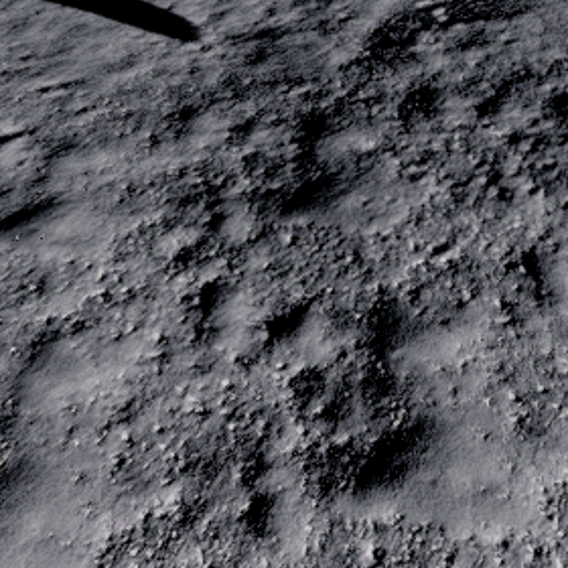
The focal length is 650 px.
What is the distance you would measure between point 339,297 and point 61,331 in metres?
3.42

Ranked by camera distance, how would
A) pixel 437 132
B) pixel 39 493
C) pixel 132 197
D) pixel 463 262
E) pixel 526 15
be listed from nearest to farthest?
pixel 39 493, pixel 463 262, pixel 132 197, pixel 437 132, pixel 526 15

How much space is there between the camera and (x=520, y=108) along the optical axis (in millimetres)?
11161

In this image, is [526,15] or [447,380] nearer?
[447,380]

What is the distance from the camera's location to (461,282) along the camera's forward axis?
332 inches

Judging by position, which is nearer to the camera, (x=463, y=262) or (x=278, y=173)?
(x=463, y=262)

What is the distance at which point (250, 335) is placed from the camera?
770 centimetres

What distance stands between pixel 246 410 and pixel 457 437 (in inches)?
84.9

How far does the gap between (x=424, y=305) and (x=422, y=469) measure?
2.17 m

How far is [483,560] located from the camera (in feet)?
20.1

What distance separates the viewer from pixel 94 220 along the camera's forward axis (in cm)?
891

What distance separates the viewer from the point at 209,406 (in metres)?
7.04

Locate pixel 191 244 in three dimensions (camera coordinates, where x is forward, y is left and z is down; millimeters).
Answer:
(8673, 1278, -544)

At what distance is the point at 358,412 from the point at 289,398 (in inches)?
28.9

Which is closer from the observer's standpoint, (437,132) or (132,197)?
(132,197)

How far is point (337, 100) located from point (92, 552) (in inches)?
322

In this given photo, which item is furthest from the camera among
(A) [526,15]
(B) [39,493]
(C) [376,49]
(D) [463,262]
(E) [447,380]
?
(A) [526,15]

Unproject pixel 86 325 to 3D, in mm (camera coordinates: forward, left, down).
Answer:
(7672, 2420, 500)

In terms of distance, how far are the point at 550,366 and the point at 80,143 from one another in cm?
739

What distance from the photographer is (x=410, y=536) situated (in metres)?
6.22

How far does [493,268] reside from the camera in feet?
28.3

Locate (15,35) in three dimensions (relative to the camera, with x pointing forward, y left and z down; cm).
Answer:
(1238, 547, -505)

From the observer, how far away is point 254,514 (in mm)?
6262
